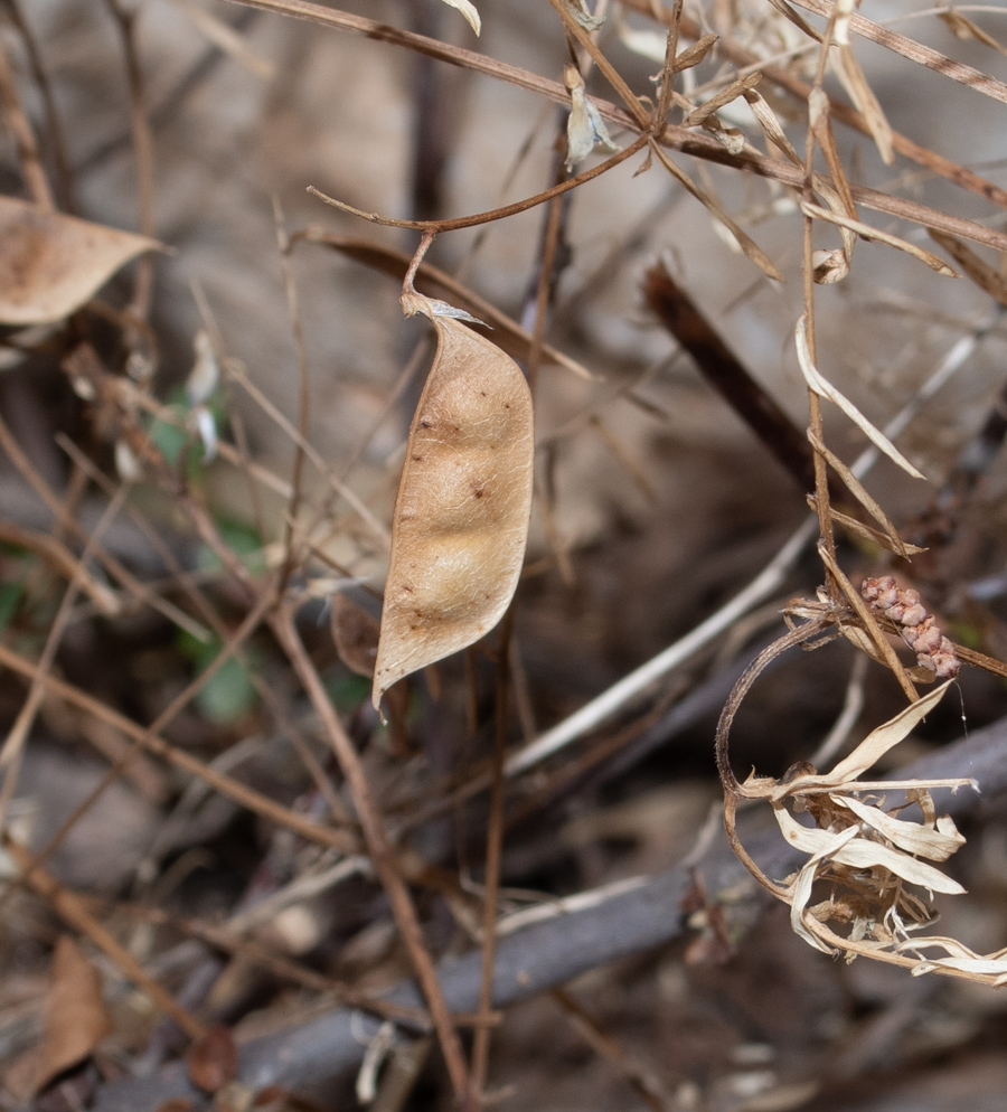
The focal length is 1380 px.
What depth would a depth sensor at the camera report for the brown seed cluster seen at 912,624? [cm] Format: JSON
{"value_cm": 15}

